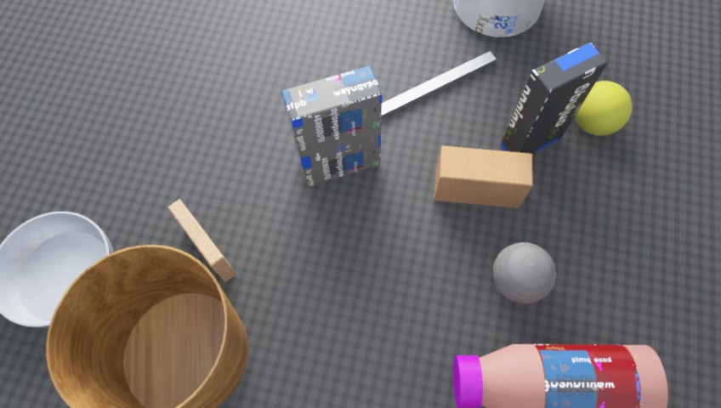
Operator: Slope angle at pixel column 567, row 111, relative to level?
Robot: 90 deg
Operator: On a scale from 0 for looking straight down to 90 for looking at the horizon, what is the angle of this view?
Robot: 23 deg
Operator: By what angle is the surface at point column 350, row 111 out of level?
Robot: 90 deg
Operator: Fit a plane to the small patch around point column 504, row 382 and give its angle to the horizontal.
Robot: 22 deg
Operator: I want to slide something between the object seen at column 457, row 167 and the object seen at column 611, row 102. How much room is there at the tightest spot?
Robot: 5.9 cm
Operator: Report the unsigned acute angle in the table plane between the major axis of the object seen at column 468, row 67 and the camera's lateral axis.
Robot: 29 deg
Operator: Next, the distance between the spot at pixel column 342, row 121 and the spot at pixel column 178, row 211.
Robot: 12.3 cm
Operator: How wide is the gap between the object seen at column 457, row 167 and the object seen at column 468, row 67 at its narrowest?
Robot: 5.9 cm
